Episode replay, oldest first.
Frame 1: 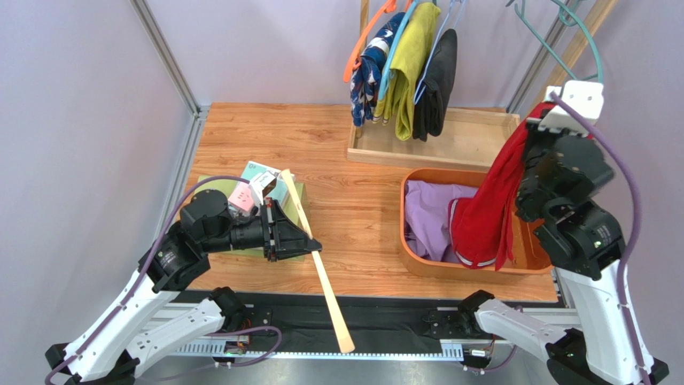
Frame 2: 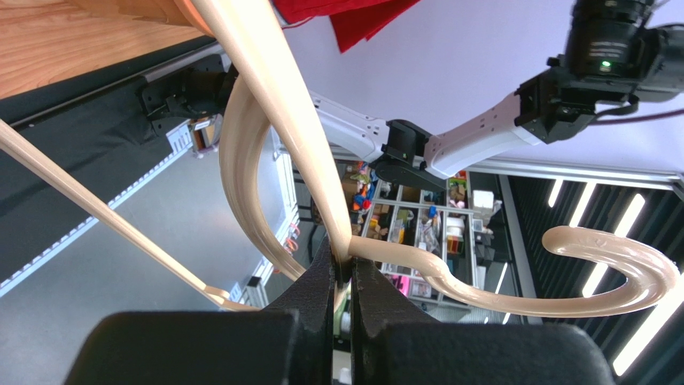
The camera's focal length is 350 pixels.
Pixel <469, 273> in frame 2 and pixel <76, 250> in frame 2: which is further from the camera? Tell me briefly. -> Pixel <469, 273> in frame 2, by depth.
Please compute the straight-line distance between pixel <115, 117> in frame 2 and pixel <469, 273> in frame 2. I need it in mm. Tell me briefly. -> Estimated: 4661 millimeters.
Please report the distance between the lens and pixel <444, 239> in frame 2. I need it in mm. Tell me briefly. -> It's about 4990 millimeters away.
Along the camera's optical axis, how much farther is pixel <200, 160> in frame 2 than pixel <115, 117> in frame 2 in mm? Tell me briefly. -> Around 174 millimeters deeper.
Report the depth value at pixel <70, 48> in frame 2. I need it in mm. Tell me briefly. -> Maybe 365 millimeters.
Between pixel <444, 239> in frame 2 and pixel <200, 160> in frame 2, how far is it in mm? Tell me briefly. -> Roughly 4746 millimeters.
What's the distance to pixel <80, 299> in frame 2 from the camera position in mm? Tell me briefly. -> That's 406 millimeters.
